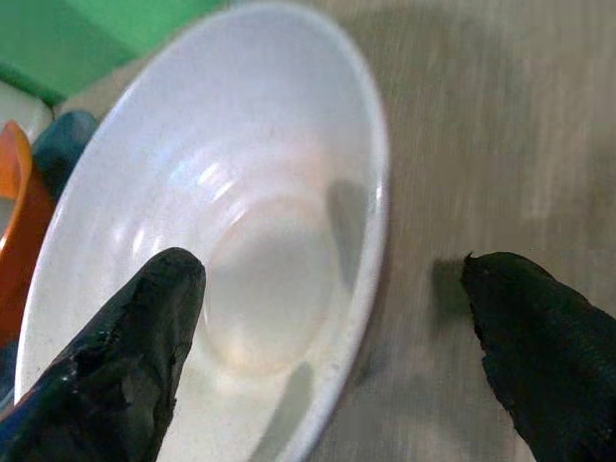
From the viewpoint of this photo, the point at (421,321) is 11.2 cm away.
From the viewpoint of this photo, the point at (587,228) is 10.0 cm away.
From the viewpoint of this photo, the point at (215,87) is 16.8 cm away.
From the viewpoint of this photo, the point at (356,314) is 8.2 cm away.
